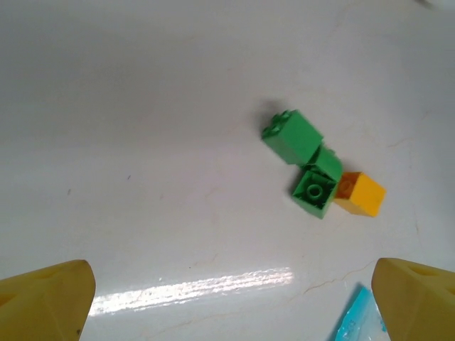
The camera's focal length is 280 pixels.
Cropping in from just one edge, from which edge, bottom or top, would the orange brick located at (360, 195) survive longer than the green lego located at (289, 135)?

top

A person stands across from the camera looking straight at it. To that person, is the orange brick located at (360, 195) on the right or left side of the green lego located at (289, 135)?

left

